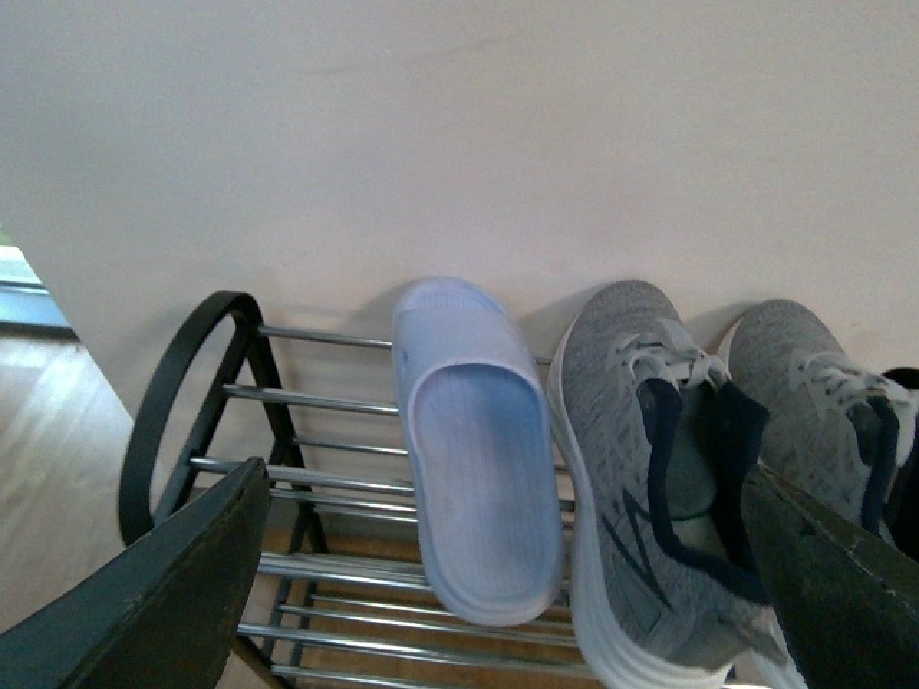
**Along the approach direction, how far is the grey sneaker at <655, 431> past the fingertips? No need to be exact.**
0.14 m

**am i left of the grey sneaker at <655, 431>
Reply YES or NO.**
YES

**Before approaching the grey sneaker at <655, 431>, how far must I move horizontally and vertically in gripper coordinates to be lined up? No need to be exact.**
right: 0.08 m; down: 0.10 m

